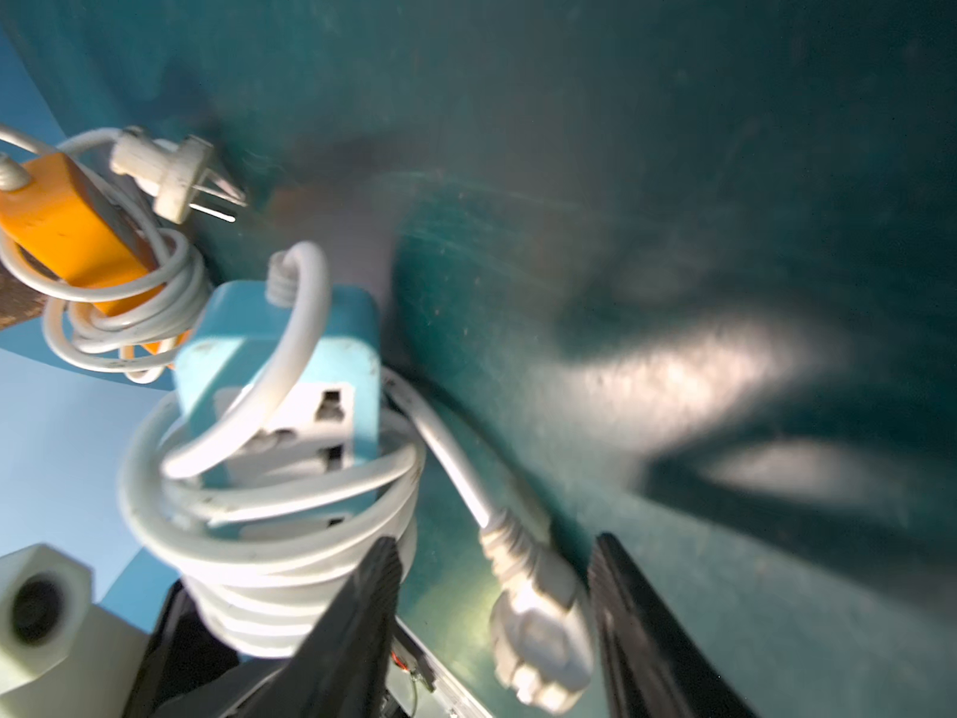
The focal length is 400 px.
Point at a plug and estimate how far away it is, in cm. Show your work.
Pixel: (173, 170)
Endpoints: (154, 201), (209, 144)
Size in the image = √((209 − 154)² + (201 − 144)²) = 79 px
Physical size ≈ 2.9 cm
Distance from the camera = focal length × physical size ÷ size in the image = 400 × 2.9 ÷ 79 = 14.7 cm
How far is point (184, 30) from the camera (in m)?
0.146
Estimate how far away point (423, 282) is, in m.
0.118
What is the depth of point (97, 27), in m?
0.207
